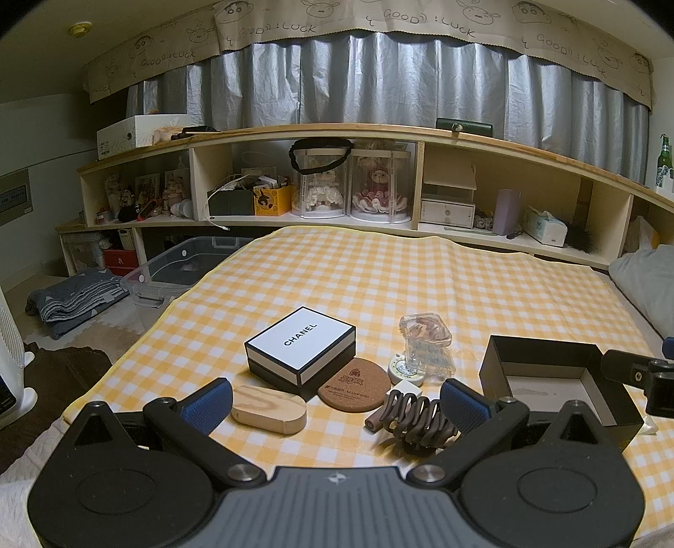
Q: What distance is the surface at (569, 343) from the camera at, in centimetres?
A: 37.5 cm
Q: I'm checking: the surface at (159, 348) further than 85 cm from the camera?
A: no
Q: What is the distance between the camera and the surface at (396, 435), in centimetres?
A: 31.2 cm
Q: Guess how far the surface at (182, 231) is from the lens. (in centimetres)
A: 103.8 cm
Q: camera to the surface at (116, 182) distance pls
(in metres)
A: 1.100 m
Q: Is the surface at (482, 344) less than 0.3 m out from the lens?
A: no
